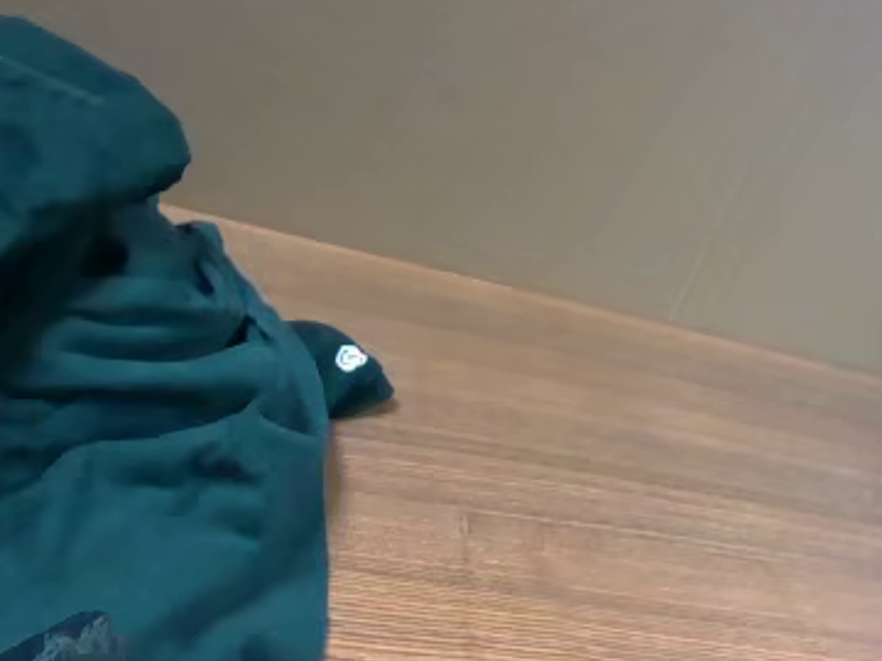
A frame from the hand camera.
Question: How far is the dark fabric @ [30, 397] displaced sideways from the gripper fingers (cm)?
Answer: Left by 16.9 cm.

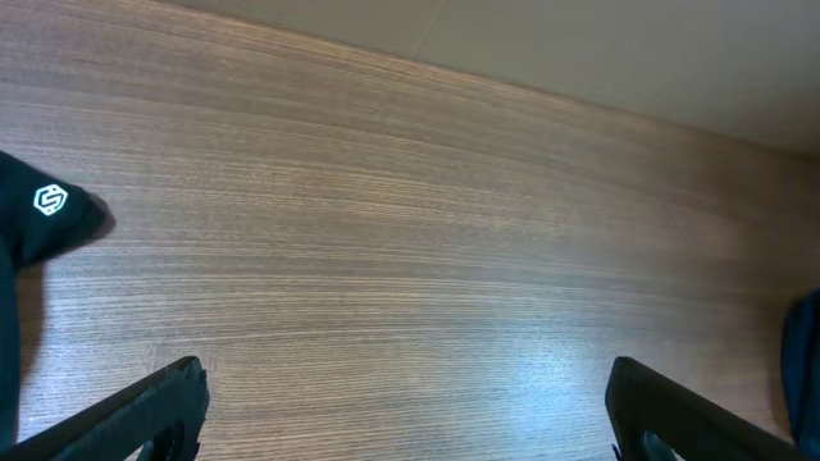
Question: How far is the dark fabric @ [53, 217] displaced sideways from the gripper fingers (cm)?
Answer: Left by 22.4 cm.

